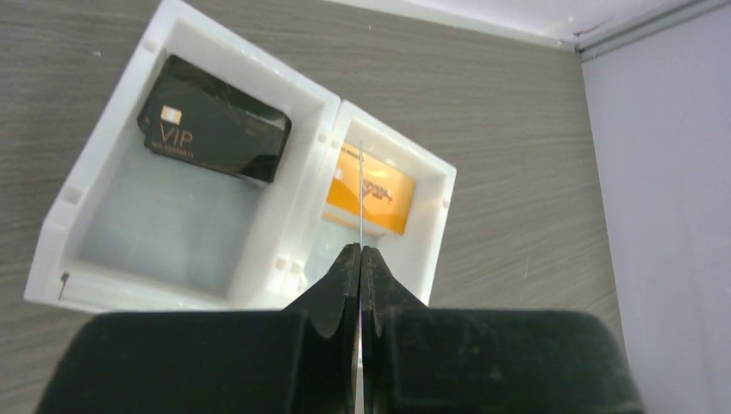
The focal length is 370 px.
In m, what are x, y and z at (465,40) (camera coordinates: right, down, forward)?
(0.125, -0.209, 0.464)

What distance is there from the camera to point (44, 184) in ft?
0.762

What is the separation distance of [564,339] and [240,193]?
0.290 metres

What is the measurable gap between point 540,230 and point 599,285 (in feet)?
0.586

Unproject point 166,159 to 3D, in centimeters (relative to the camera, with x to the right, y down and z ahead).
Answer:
(-14.3, -3.5, 26.7)

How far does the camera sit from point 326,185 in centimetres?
25.1

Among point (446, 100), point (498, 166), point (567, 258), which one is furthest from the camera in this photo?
point (567, 258)

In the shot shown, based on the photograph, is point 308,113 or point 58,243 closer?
point 58,243

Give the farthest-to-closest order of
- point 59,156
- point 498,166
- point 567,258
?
point 567,258 > point 498,166 > point 59,156

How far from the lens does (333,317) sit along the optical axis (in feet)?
0.257

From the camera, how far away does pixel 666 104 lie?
56.8 centimetres

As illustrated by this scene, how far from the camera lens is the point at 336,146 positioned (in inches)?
10.19

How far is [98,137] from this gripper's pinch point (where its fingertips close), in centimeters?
14.7

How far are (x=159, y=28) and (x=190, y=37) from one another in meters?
0.023

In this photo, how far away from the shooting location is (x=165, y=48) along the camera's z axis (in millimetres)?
216

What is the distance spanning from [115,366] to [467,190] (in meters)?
0.437

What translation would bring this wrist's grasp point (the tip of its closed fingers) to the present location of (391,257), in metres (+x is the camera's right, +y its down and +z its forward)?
(0.027, 0.026, 0.182)

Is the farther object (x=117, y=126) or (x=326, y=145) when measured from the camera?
(x=326, y=145)

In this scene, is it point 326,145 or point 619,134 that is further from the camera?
point 619,134

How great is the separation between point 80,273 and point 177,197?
8.1cm

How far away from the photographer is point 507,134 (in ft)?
1.622

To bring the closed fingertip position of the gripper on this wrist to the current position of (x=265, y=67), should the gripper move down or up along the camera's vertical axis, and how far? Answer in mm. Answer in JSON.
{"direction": "up", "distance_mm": 110}

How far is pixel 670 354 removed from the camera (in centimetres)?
60.3

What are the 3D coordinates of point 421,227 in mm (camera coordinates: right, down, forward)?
(47, 16, 317)

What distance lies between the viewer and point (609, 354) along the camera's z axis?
3.2 cm

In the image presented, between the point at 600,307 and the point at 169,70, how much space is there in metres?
0.659

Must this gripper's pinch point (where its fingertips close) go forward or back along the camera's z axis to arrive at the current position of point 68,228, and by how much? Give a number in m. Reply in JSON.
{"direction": "forward", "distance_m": 0.028}
